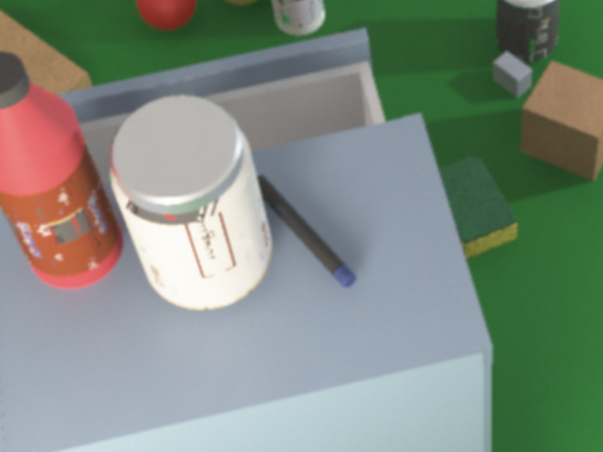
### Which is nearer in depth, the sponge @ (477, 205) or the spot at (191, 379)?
The spot at (191, 379)

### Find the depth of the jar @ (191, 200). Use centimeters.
Approximately 78.0 centimeters

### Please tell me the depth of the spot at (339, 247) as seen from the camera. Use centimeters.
Approximately 89.5 centimeters

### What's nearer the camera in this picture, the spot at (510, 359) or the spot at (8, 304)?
The spot at (8, 304)

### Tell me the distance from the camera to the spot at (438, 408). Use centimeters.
Approximately 90.0 centimeters

